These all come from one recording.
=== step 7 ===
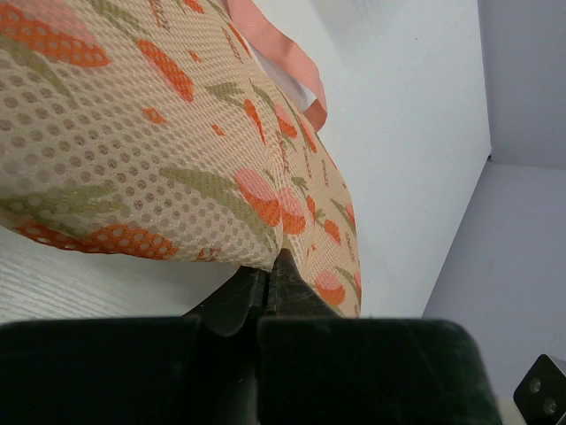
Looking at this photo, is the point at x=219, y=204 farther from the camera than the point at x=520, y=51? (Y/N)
N.
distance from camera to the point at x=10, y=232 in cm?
16.2 cm.
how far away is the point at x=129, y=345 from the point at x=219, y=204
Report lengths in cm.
6.4 cm.
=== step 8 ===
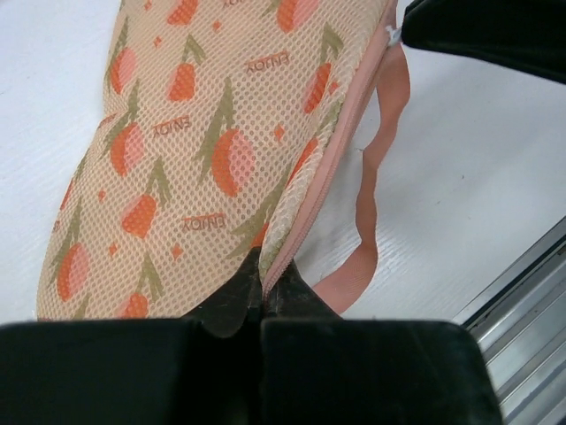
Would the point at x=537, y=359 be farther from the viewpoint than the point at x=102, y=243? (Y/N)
Y.
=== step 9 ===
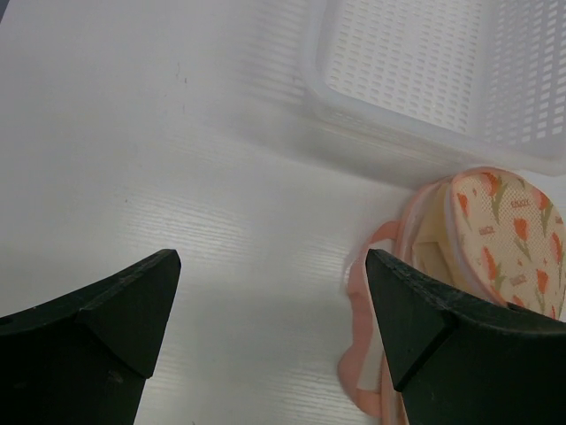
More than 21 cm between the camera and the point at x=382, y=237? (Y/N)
Y.
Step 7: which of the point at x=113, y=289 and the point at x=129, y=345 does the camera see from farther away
The point at x=113, y=289.
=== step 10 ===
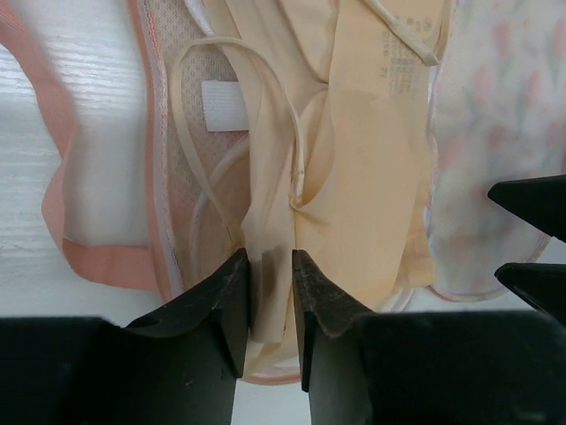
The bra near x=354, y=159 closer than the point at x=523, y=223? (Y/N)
Y.
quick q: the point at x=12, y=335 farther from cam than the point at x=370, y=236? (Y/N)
N.
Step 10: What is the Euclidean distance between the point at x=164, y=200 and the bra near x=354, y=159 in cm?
9.6 cm.
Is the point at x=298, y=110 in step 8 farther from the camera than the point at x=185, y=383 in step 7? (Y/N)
Y.
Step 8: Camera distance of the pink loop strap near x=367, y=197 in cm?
25.5 cm.
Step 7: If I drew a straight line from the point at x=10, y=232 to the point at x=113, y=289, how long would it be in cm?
6.3 cm.
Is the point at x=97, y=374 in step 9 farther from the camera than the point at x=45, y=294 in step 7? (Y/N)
N.
